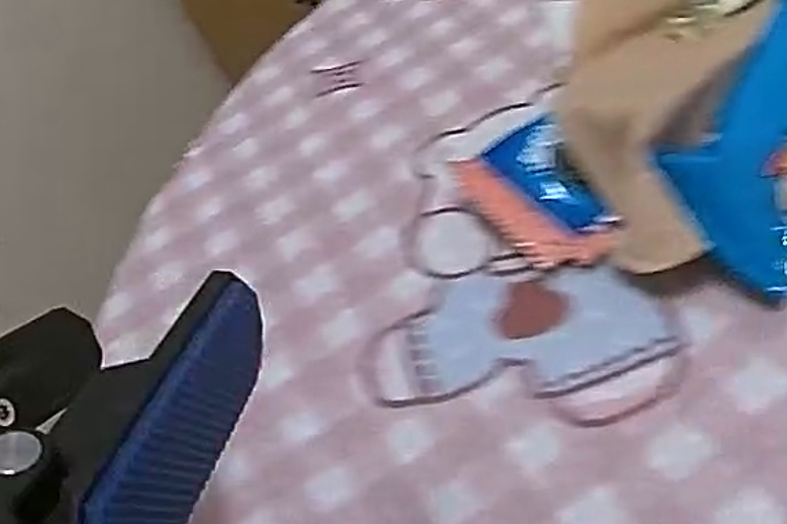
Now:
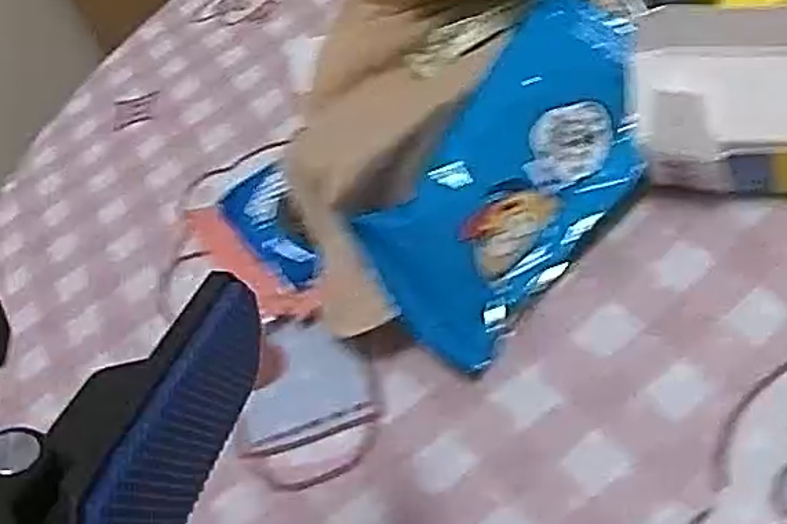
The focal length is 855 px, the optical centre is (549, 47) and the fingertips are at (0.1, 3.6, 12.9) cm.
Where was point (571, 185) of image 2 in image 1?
out of view
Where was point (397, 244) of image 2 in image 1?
[705, 181]
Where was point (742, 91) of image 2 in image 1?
out of view
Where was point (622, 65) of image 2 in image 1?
out of view
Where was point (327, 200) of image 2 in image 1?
[633, 141]
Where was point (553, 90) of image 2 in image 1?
out of view
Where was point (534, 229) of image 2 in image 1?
out of view
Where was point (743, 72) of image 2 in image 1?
out of view
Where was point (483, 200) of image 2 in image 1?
[779, 141]
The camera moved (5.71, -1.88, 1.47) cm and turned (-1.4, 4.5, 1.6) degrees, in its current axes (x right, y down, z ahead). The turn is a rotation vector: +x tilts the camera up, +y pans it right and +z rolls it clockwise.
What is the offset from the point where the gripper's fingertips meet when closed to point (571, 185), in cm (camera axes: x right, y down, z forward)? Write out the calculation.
Same point in image 1: out of view, so can't triangulate
Depth ≈ 20.3 cm
Right of the camera = (x - centre x) · depth / focal length = (571 - 549) · 20.3 / 855 = 0.5 cm
Down from the camera = (y - centre y) · depth / focal length = (185 - 47) · 20.3 / 855 = 3.3 cm
Offset = (right, down, depth) - fingertips = (0.5, 3.3, 20.3) - (0.1, 3.6, 12.9) = (0.4, -0.3, 7.4) cm
Between the fingers? no
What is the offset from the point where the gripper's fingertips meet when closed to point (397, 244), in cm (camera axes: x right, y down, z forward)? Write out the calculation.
Same point in image 1: (705, 181)
Lens distortion: small
Without the rotation = (705, 181) rotated by (1.4, -4.5, -1.6) degrees = (639, 155)
Disparity in x = 639 - 397 = 242 px
Pixels from centre = 639 - 549 = 90 px
Depth = (focal length · move right - pixels from centre · move ahead) / disparity = (855 · 5.71 - 90 · 1.47) / 242 = (4882.05 - 132.3) / 242 = 4749.75 / 242 = 19.6 cm
Right of the camera ≈ -3.6 cm
Down from the camera ≈ 4.7 cm
Offset = (right, down, depth) - fingertips = (-3.6, 4.7, 19.6) - (0.1, 3.6, 12.9) = (-3.7, 1.1, 6.7) cm
Between the fingers? no
